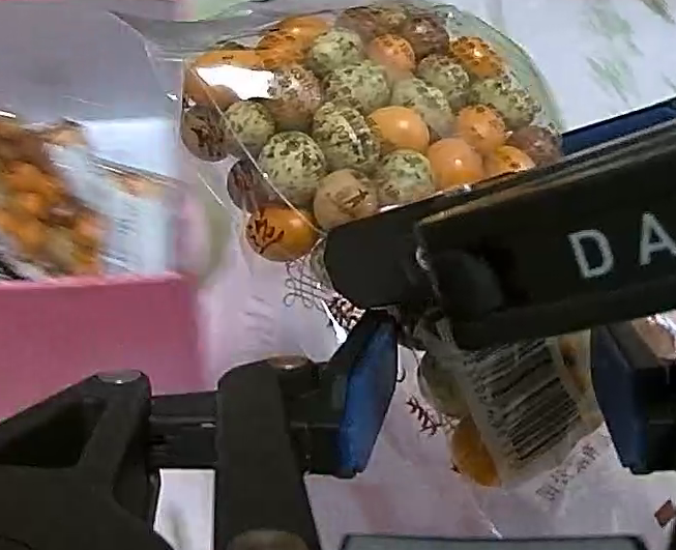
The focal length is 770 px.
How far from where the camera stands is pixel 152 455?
0.321ft

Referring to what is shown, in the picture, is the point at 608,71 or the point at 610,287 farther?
the point at 608,71

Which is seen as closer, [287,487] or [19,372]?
[287,487]

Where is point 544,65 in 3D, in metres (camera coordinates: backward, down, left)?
(-0.529, -0.150, -0.147)

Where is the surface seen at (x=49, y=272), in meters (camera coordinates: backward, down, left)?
(-0.351, 0.003, 0.138)

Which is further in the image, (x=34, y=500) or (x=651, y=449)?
(x=651, y=449)

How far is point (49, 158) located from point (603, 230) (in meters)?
0.37

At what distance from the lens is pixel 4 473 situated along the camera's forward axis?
0.07 meters

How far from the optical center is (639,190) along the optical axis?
82 millimetres

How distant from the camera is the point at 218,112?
179 mm

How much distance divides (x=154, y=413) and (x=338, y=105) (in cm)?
10.1

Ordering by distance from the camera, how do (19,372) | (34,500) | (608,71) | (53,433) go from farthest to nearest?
(608,71) → (19,372) → (53,433) → (34,500)

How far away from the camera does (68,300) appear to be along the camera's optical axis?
271 mm

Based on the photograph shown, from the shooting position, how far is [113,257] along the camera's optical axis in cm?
36.8

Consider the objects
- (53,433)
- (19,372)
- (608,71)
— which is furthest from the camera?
(608,71)

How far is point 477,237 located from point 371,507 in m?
0.25

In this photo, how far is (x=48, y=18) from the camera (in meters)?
0.40

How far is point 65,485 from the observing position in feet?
0.24

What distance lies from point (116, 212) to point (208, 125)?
8.70 inches

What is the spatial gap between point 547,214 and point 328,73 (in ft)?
0.35

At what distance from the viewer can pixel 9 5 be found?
384 millimetres

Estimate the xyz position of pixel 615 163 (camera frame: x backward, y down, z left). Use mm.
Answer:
(-84, -13, -32)

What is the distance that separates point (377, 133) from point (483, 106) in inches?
1.21
